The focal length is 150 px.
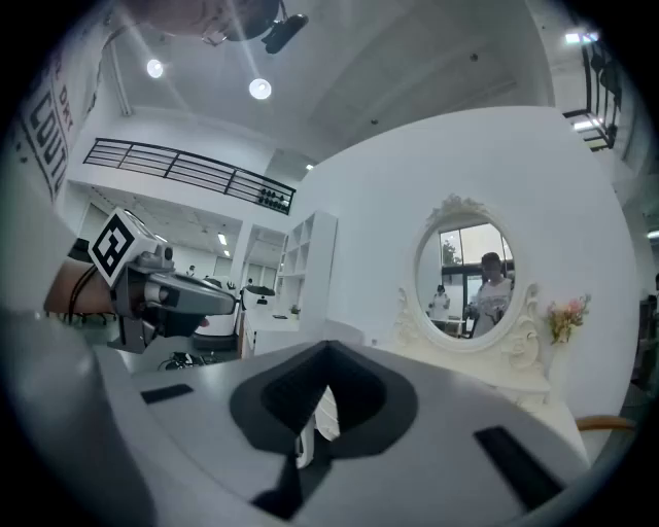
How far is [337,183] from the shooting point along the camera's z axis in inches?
71.97

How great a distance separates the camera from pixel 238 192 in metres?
3.04

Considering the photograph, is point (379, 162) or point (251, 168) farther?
point (251, 168)

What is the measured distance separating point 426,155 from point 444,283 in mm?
856

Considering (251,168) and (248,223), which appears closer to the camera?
(248,223)

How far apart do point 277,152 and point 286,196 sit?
179.8 centimetres

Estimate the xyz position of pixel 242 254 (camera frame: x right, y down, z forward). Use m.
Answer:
(-1.773, -0.198, 2.867)

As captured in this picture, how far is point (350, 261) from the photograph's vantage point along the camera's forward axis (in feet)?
4.15

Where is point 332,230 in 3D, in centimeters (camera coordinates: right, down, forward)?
(1.3, -34.7, 153.2)

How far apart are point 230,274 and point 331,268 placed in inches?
90.61

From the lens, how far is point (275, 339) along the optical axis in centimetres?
111.5

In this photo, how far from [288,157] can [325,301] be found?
15.659ft

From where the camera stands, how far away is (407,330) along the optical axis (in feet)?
2.25

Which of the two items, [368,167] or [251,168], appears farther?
[251,168]

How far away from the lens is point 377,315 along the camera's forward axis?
92.6cm

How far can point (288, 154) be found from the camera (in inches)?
164.69

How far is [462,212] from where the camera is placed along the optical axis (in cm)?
58.2
